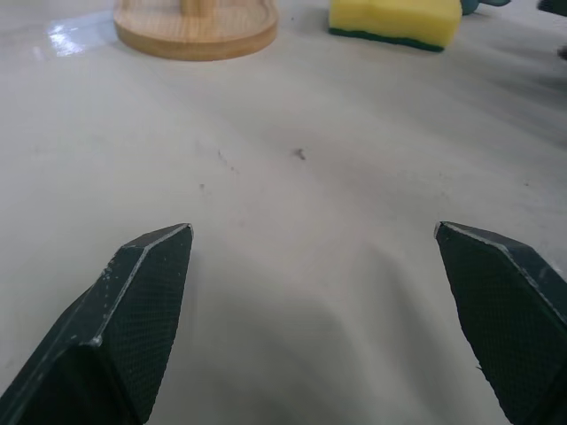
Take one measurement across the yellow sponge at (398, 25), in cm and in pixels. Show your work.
Actual span ≈ 9.4 cm
Edges: (330, 25), (458, 25)
Span in pixels = 458 - 330 = 128 px
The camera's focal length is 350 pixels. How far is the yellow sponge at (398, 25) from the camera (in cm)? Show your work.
Depth = focal length × actual span / span in pixels = 350 × 9.4 / 128 = 25.7 cm
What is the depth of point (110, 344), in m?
0.058
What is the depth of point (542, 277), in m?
0.064
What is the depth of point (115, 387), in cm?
5.9
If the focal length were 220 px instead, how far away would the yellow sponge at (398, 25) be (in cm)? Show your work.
Depth = focal length × actual span / span in pixels = 220 × 9.4 / 128 = 16.2 cm
